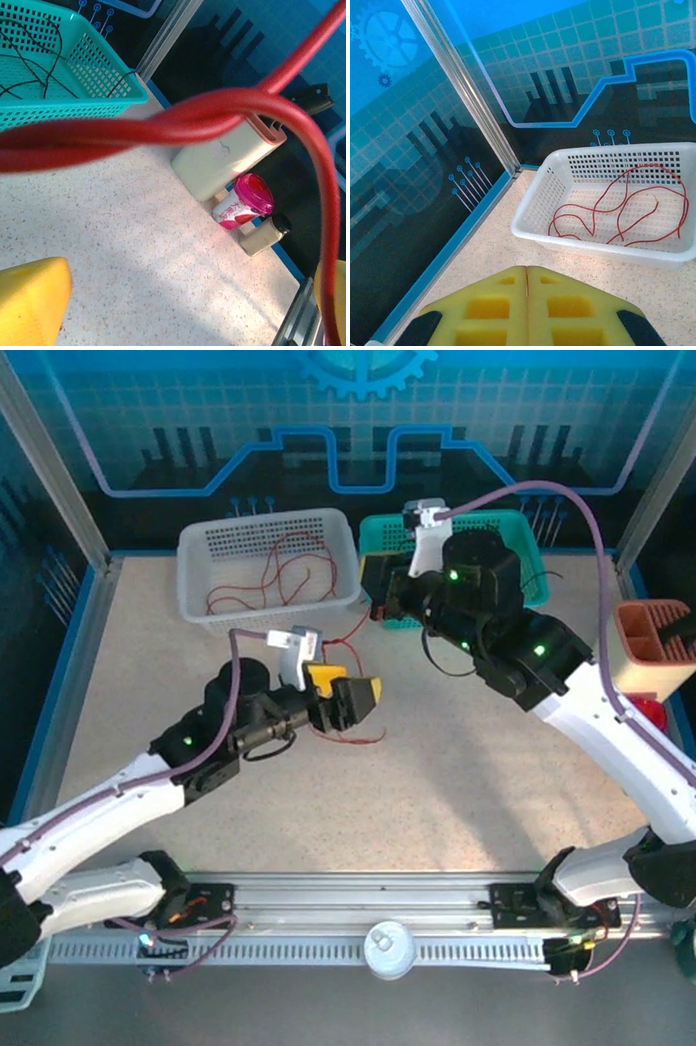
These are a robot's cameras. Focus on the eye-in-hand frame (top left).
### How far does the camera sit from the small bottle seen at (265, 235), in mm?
572 mm

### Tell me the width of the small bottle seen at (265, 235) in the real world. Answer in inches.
1.8 in

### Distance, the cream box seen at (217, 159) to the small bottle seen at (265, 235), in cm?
18.0 cm

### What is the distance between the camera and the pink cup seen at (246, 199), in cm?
54.5 cm

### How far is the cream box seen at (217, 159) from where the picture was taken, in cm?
56.2 cm

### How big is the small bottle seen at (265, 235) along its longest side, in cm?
11.4 cm

